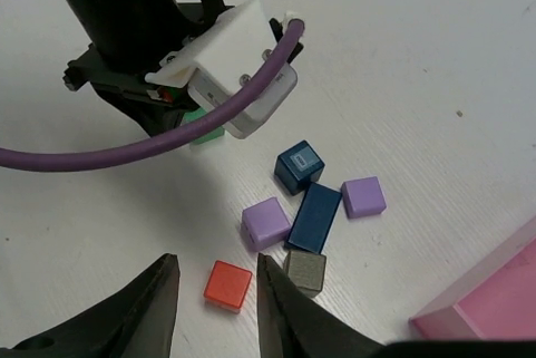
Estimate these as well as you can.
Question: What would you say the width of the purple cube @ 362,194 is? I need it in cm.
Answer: ~3.3 centimeters

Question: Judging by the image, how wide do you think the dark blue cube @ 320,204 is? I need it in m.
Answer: ~0.028 meters

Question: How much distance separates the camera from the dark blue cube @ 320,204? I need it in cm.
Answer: ~36.4 centimeters

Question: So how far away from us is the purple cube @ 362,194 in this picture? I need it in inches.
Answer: ~14.5 inches

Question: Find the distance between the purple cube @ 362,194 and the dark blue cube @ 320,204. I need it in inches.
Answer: ~1.5 inches

